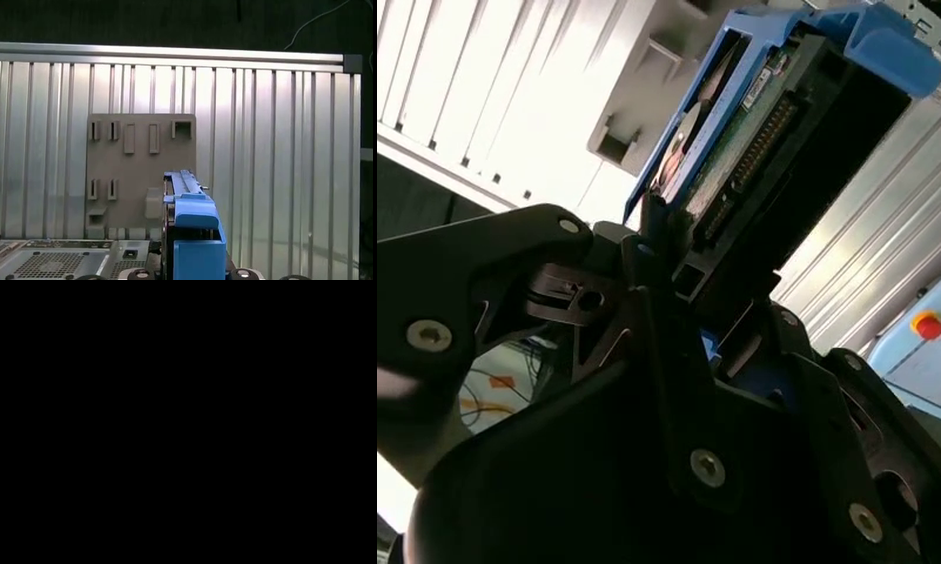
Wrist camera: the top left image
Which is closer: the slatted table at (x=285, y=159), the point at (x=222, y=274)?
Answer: point at (x=222, y=274)
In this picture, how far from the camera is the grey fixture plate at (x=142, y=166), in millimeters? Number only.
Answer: 535
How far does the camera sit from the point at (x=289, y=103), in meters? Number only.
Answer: 0.569
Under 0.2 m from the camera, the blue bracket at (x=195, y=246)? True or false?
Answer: True
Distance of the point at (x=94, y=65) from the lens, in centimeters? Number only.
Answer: 54.0
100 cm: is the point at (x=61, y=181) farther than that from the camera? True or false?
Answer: False
